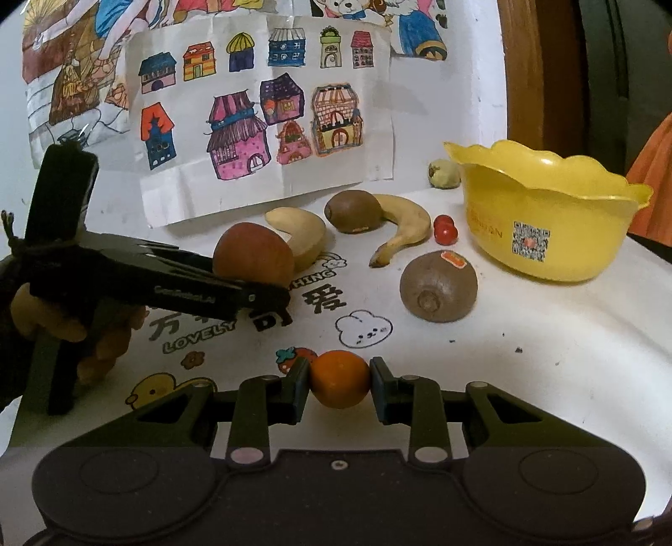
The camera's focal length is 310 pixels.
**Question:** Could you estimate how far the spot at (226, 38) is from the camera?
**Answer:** 270 millimeters

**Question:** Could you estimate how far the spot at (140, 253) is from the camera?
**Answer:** 169 millimeters

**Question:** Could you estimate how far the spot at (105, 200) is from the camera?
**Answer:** 300 millimeters

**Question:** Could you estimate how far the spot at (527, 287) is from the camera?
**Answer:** 243 millimeters

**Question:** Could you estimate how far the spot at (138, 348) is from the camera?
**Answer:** 224 millimeters

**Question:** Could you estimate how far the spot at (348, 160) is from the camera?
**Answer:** 429 millimeters

